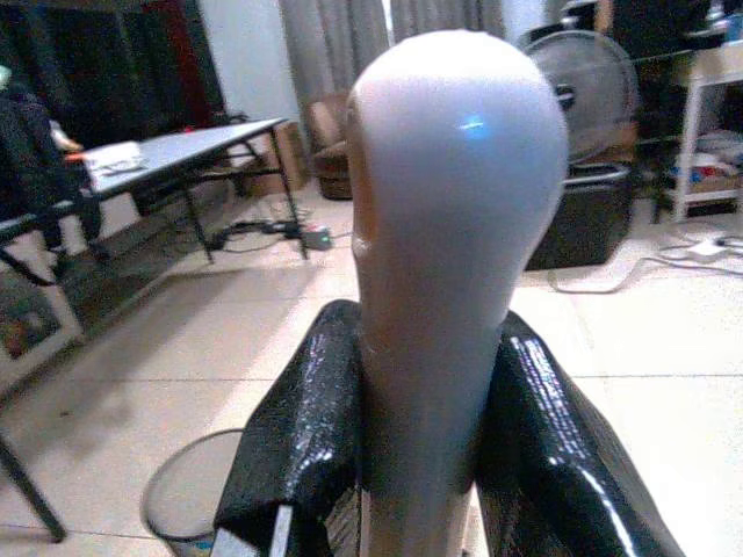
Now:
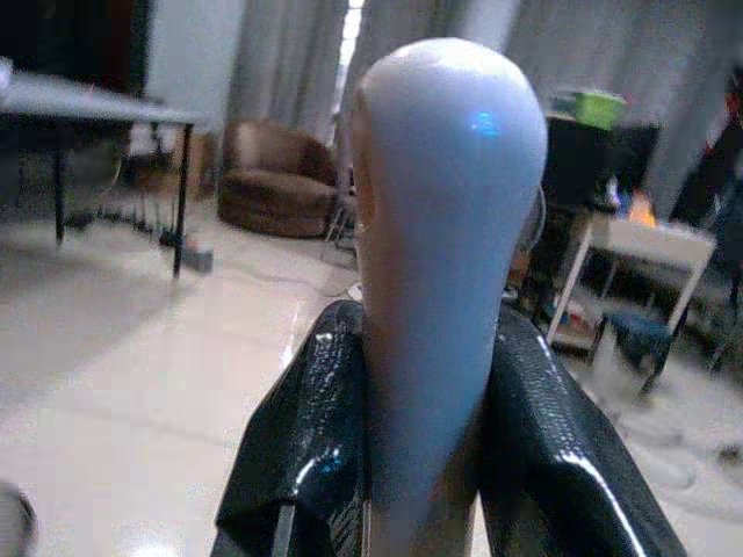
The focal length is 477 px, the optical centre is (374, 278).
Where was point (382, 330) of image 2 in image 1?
on the gripper
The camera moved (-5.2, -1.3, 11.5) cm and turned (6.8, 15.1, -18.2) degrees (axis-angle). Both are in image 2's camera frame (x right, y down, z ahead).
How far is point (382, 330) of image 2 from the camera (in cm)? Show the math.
Same point in image 1: it moves with the camera, so can't triangulate
Depth ≈ 6.5 cm
